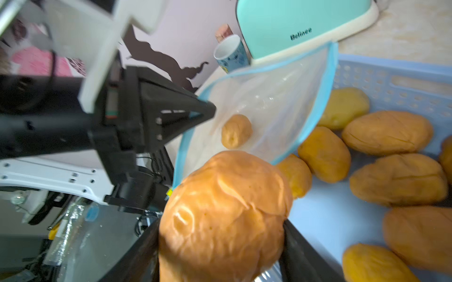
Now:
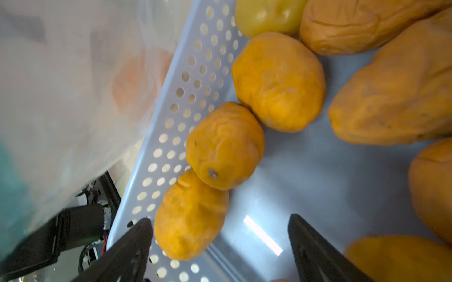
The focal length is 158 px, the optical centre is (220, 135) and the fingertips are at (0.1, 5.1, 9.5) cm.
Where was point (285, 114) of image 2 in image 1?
[327, 172]
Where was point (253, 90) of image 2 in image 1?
[312, 155]
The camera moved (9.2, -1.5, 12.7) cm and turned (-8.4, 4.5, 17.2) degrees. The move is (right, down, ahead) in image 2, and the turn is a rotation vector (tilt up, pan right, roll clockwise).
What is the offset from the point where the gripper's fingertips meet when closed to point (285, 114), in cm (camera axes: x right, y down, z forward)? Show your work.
Match in image 1: (327, 172)
Lens distortion: small
Without the rotation = (327, 172) rotated by (8.4, -4.5, -17.2) degrees = (311, 118)
Disparity in x = 311 - 285 = 26 px
Pixels from centre = 311 - 220 = 91 px
Depth = (focal length * move right - pixels from centre * move ahead) / disparity = (158 * 9.2 - 91 * 12.7) / 26 = (1453.6 - 1155.7) / 26 = 297.9 / 26 = 11.5 cm
Right of the camera = (x - centre x) * depth / focal length = (285 - 220) * 11.5 / 158 = 4.7 cm
Down from the camera = (y - centre y) * depth / focal length = (114 - 135) * 11.5 / 158 = -1.5 cm
Offset = (right, down, depth) - fingertips = (4.7, -1.5, 11.5) - (0.1, 5.1, 9.5) = (4.6, -6.6, 2.0) cm
Would the fingertips close on that exact spot? no
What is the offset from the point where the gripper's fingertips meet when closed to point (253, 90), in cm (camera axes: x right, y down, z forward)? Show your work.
Match in image 1: (312, 155)
Lens distortion: small
Without the rotation = (312, 155) rotated by (8.4, -4.5, -17.2) degrees = (295, 107)
Disparity in x = 295 - 253 = 42 px
Pixels from centre = 295 - 220 = 75 px
Depth = (focal length * move right - pixels from centre * move ahead) / disparity = (158 * 9.2 - 75 * 12.7) / 42 = (1453.6 - 952.5) / 42 = 501.1 / 42 = 11.9 cm
Right of the camera ~ 2.5 cm
Down from the camera ~ -3.2 cm
Offset = (right, down, depth) - fingertips = (2.5, -3.2, 11.9) - (0.1, 5.1, 9.5) = (2.4, -8.3, 2.4) cm
Would the fingertips close on that exact spot? no
